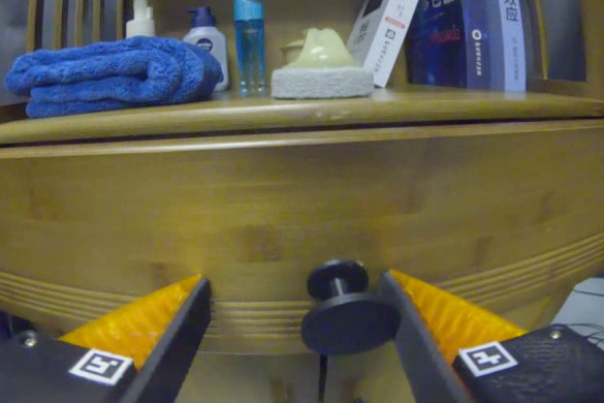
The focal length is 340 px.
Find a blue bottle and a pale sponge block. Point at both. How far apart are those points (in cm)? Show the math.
Blue bottle: at (247, 8), depth ≈ 40.1 cm
Pale sponge block: at (297, 81), depth ≈ 21.2 cm
Difference in the image plane ≈ 17.4 cm
Depth difference = 40.1 − 21.2 = 18.9 cm
Total distance = √(difference in the image plane² + depth difference²) = √(17.4² + 18.9²) = 25.7 cm
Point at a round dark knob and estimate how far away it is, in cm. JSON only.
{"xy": [352, 321], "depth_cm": 11.6}
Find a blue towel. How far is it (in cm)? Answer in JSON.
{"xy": [146, 70], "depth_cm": 22.5}
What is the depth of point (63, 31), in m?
0.298
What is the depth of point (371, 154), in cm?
13.5
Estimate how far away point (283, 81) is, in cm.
22.0
